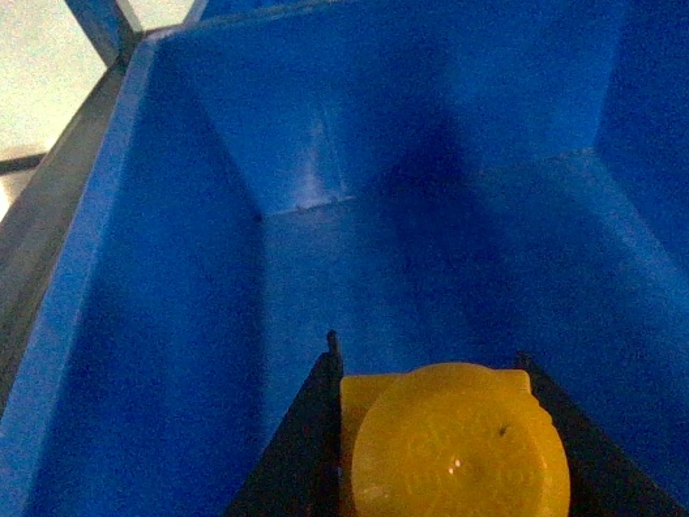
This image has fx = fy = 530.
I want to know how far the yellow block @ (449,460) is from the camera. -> about 0.064 meters
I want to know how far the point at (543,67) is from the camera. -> about 0.390 meters
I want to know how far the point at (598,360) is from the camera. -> about 0.326 meters
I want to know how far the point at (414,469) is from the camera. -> about 0.064 meters
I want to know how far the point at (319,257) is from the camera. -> about 0.430 meters
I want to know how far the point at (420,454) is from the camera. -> about 0.065 meters
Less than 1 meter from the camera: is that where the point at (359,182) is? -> yes
